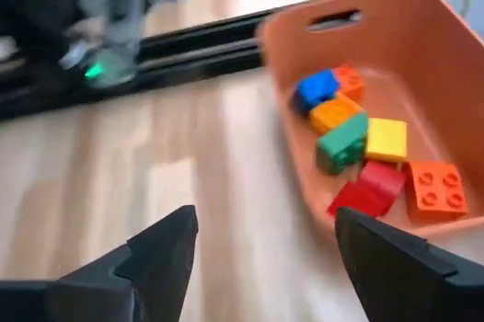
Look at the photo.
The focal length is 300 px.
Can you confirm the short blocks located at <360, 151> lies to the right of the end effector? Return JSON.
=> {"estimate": true}
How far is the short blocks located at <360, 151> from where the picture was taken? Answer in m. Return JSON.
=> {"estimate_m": 0.234}
